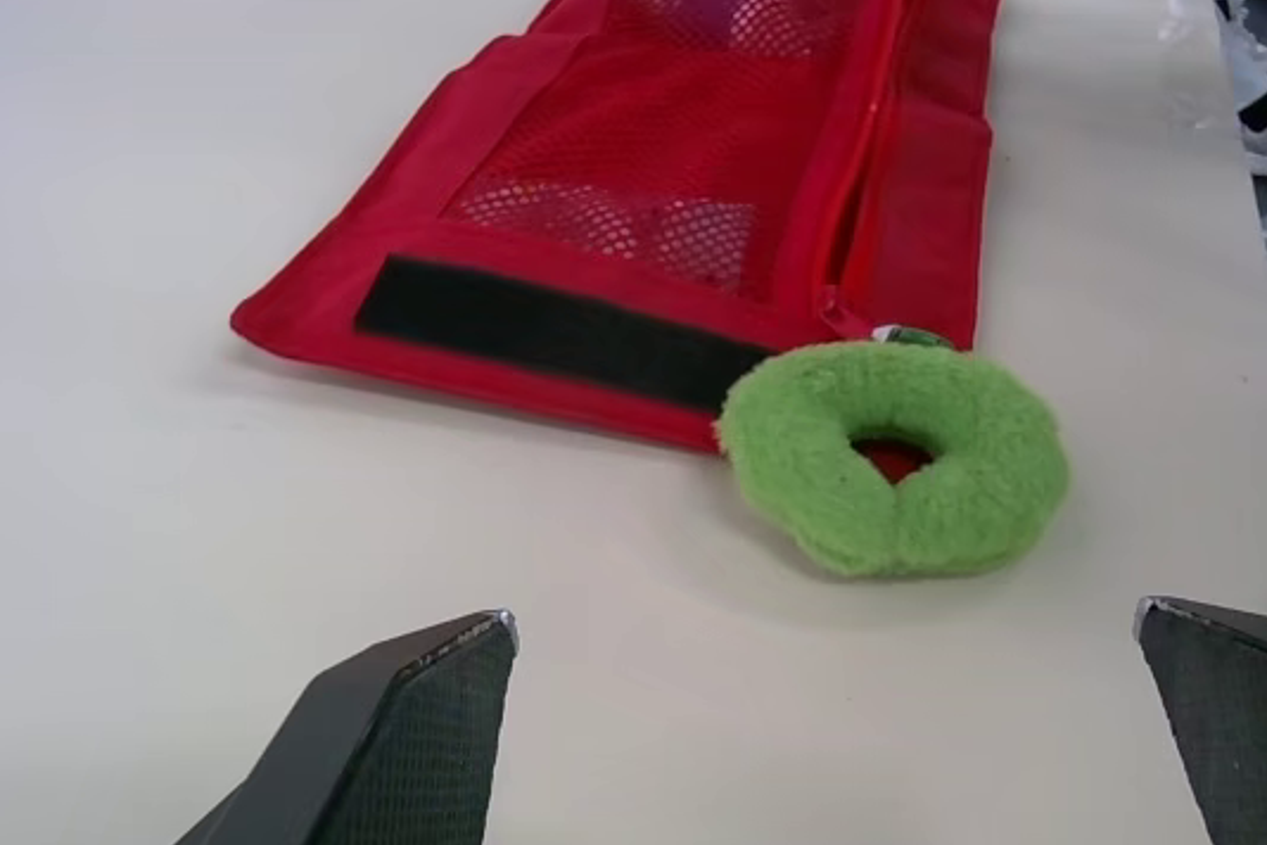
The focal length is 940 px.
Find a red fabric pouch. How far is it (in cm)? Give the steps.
Position in the image: (670, 188)
Edge pixels: (342, 212), (981, 212)
Apparent size = 981 - 342 = 639 px
Physical size ≈ 18.4 cm
Depth = focal length × physical size / apparent size = 940 × 18.4 / 639 = 27.1 cm
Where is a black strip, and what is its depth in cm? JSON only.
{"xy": [463, 309], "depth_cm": 22.1}
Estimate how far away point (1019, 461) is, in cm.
19.3
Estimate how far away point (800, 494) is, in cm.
18.5
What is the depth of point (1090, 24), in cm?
39.8
